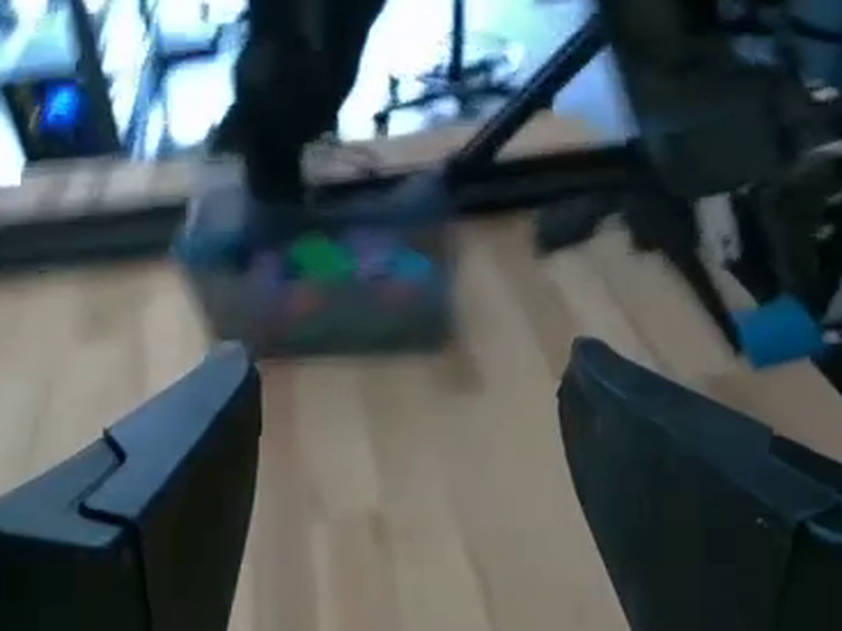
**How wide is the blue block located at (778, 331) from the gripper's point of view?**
Something like 1.3 inches.

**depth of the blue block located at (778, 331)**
Its depth is about 13.3 inches.

